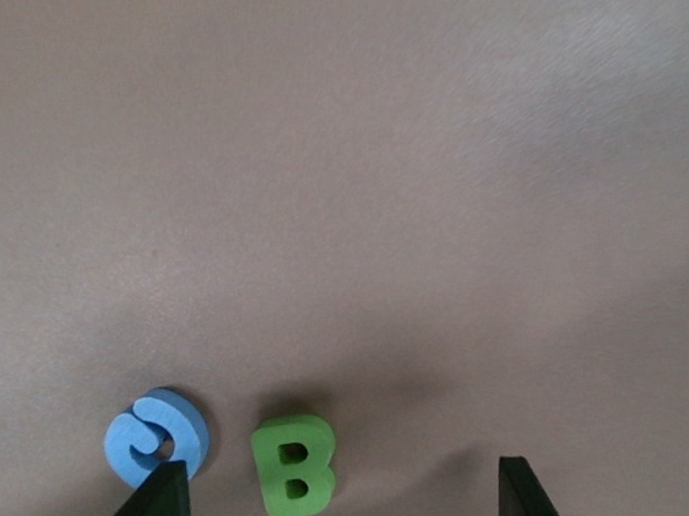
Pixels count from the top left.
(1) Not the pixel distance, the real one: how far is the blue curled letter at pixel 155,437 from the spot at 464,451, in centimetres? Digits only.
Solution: 10.1
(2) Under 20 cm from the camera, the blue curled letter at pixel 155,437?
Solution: Yes.
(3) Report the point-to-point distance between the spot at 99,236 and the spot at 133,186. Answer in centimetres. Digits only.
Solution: 2.1
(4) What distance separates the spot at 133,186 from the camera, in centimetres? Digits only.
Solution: 17.6
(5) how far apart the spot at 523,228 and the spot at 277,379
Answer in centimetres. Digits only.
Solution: 9.3
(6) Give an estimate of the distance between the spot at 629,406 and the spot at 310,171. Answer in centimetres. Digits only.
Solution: 12.6
